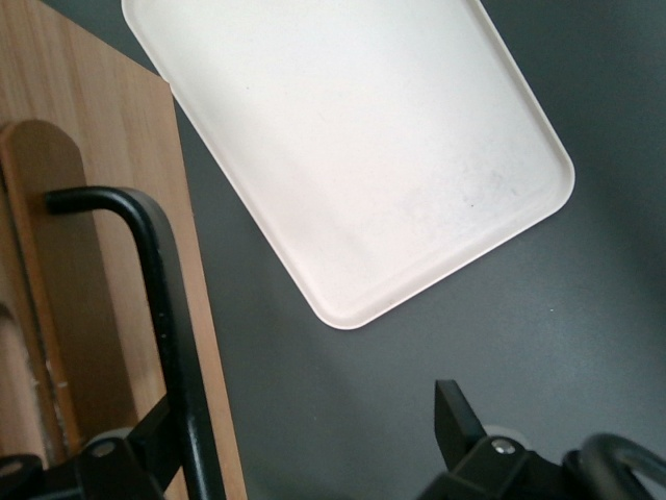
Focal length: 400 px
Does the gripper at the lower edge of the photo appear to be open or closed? Open
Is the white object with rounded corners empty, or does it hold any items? It is empty
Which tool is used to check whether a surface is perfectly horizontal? A spirit level
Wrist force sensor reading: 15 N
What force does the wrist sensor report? The wrist sensor reports a force of 15 N.
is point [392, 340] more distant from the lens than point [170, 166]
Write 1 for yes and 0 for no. 1
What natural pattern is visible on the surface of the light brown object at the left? Wood grain
